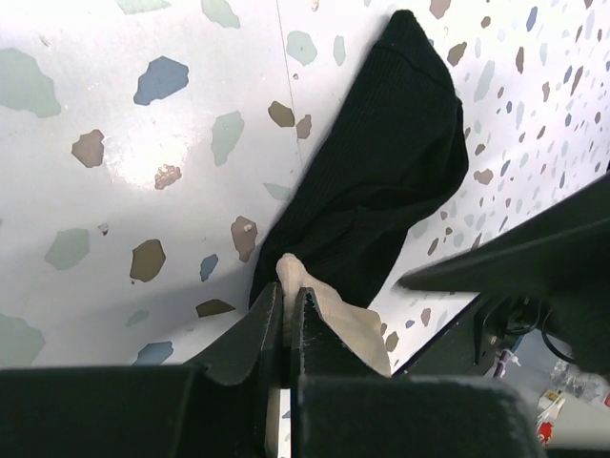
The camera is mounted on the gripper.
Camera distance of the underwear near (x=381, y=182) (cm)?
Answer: From where the picture was taken, the underwear near (x=381, y=182) is about 18.5 cm away.
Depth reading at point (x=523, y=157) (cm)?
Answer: In camera coordinates, point (x=523, y=157) has a depth of 31.3 cm.
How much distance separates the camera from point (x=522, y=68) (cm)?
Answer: The camera's distance to point (x=522, y=68) comes out to 26.3 cm.
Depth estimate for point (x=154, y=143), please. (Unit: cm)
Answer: The estimated depth of point (x=154, y=143) from the camera is 12.1 cm.
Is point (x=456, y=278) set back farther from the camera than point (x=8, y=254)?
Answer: Yes.
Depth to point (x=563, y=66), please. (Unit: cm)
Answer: Point (x=563, y=66) has a depth from the camera of 30.7 cm.
